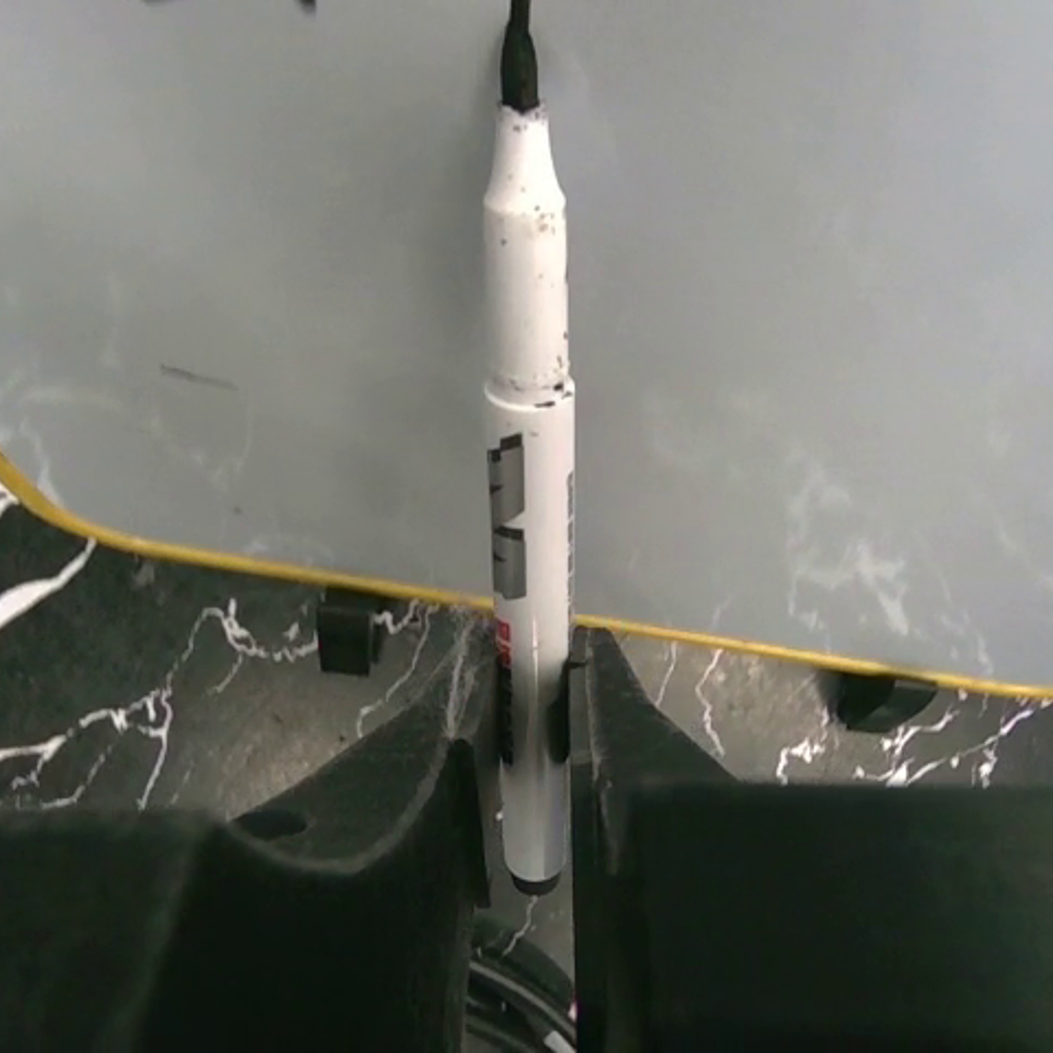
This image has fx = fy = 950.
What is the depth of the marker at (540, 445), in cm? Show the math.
True span ≈ 1.0 cm
Endpoints: (487, 447), (575, 444)
Span in pixels = √((575 − 487)² + (447 − 444)²) = 88 px
Depth = focal length × true span ÷ span in pixels = 950 × 1.0 ÷ 88 = 10.8 cm
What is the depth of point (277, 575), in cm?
24.4
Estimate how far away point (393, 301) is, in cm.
12.1
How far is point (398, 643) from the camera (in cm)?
26.6
